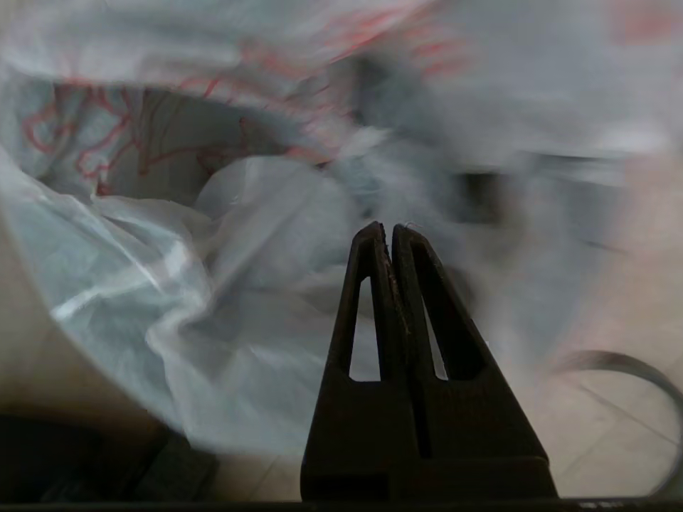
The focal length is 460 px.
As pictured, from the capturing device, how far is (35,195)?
0.593ft

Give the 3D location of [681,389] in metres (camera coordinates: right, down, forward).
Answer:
(0.374, 0.147, 0.484)

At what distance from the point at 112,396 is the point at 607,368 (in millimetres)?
574

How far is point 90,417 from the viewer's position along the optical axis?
569mm

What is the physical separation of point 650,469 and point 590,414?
0.366ft

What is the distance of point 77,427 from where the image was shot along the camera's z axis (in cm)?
53.5

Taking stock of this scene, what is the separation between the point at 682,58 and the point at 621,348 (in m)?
0.290

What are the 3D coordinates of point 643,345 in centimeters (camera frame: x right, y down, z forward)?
(32.1, 9.5, 47.2)

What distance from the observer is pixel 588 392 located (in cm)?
49.8

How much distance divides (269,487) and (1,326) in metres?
0.377

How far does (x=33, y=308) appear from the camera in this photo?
1.730ft

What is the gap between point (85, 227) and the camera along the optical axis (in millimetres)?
188

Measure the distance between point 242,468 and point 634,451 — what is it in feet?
1.556

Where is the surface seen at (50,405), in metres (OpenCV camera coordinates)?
(-0.362, 0.186, 0.569)

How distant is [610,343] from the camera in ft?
1.563

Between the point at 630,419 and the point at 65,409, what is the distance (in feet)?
2.213

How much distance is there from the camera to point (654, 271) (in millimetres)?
444

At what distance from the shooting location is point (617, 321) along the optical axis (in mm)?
467
